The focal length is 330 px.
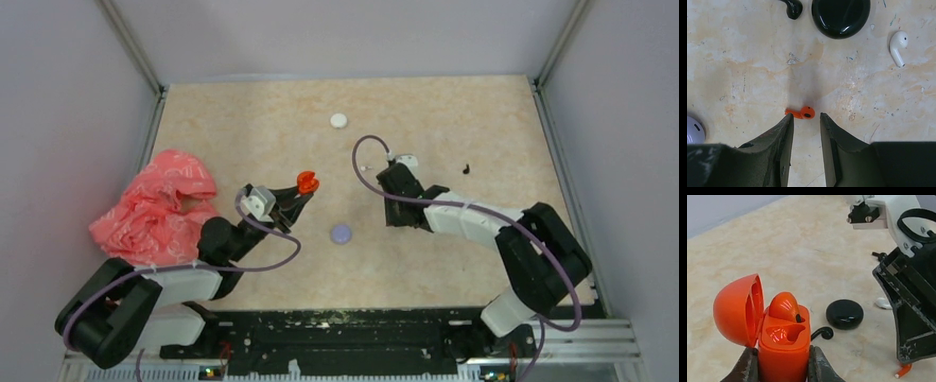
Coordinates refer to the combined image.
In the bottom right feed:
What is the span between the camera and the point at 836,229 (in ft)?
2.223

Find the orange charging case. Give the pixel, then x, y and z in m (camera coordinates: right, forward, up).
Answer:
(783, 350), at (-0.010, 0.116, -0.022)

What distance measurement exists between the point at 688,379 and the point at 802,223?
44.2 cm

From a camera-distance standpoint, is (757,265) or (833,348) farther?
(757,265)

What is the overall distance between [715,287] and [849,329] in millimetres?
223

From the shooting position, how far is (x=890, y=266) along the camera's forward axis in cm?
28.5

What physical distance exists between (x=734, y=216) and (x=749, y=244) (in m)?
0.148

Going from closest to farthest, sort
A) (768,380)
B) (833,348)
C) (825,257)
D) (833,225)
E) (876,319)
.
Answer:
(768,380), (833,348), (876,319), (825,257), (833,225)

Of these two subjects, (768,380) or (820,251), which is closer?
(768,380)

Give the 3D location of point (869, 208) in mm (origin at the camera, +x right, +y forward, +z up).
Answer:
(50, 300, 70)

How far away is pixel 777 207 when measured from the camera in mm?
787

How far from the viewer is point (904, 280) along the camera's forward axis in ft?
0.967

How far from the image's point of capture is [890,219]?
0.294 m

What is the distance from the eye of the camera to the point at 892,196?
0.300 metres

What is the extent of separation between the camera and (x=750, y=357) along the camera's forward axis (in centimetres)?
11.6

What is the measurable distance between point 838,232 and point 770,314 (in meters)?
0.546

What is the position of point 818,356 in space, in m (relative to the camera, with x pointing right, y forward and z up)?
(0.003, 0.121, -0.025)

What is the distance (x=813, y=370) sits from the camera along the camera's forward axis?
0.112m
